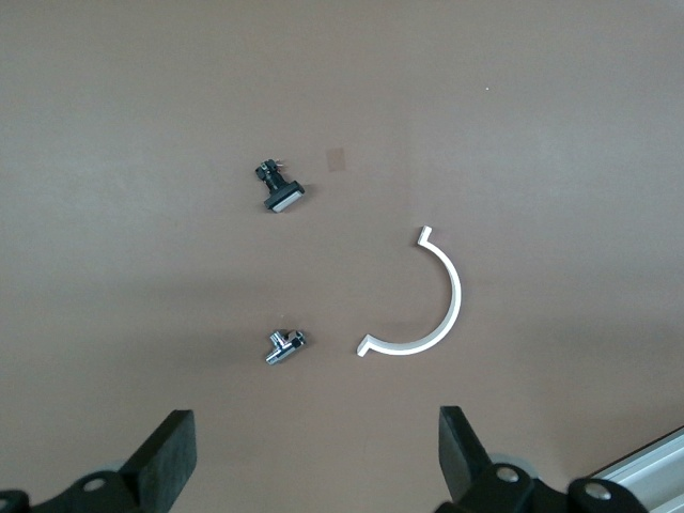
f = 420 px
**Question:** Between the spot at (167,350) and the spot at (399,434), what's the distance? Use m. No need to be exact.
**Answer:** 0.35

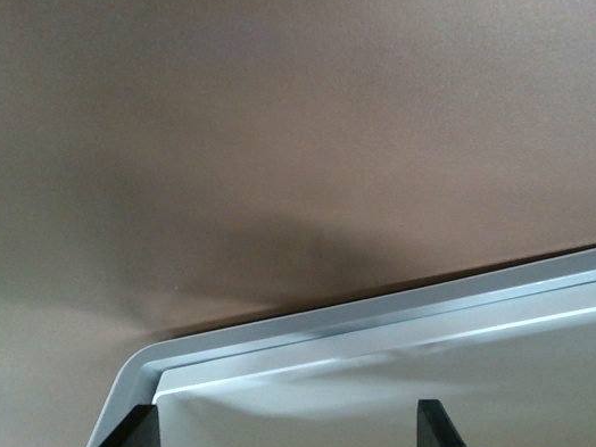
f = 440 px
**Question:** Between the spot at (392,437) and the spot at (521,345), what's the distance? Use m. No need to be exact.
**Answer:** 0.08

